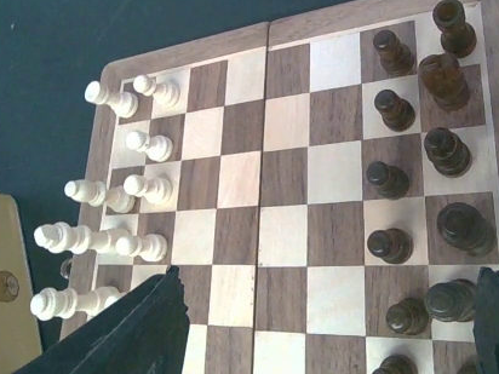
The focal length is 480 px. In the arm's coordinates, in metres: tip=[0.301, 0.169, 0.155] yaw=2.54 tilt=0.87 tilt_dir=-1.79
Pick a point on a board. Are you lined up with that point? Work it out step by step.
Board: at (276, 131)
Going straight down, the gripper lands at: (420, 298)
Gap right in the picture: about -0.084 m
Gap up in the picture: about 0.088 m
Picture right, in the arm's axes = (cos(yaw), sin(yaw)) = (cos(2.54), sin(2.54)) = (-0.824, 0.566)
Picture up, in the arm's axes = (-sin(yaw), cos(yaw)) = (-0.566, -0.824)
Move = gap right * picture right + gap up * picture up = -0.084 * (-0.824, 0.566) + 0.088 * (-0.566, -0.824) = (0.019, -0.120) m
Goal = tip + move = (0.301, 0.169) + (0.019, -0.120) = (0.320, 0.049) m
Length of the move = sqrt(0.019^2 + (-0.120)^2) = 0.121 m
Lined up (within 0.02 m)? 0.121 >= 0.02, so no
